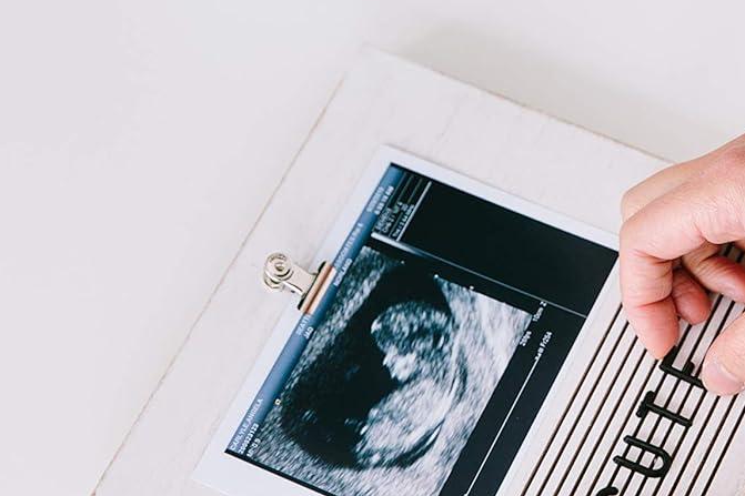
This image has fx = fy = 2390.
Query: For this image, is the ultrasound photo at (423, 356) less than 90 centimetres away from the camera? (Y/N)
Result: Y.
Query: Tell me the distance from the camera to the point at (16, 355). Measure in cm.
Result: 68.0 centimetres.
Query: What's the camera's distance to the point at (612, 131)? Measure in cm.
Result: 68.8 centimetres.
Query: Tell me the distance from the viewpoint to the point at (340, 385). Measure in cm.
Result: 65.1 centimetres.
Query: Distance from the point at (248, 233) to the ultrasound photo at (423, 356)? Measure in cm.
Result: 6.6 centimetres.
